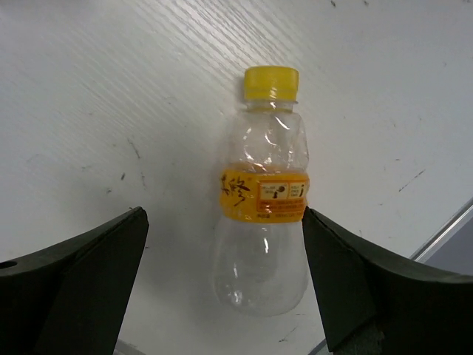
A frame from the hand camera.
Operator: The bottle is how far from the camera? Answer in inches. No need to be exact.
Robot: 9
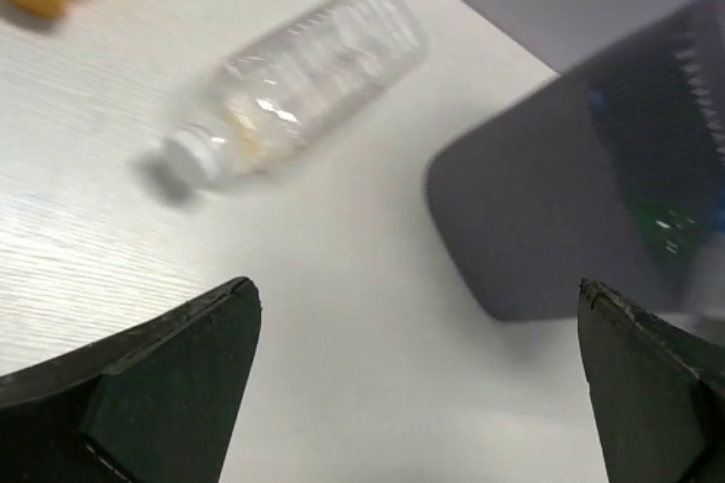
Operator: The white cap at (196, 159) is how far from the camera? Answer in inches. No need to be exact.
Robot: 14
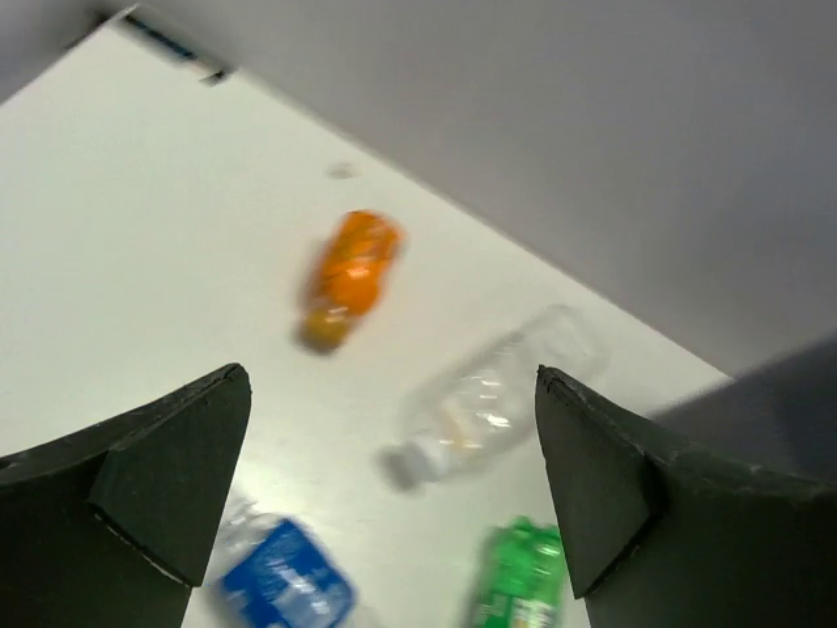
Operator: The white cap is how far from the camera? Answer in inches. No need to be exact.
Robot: 16
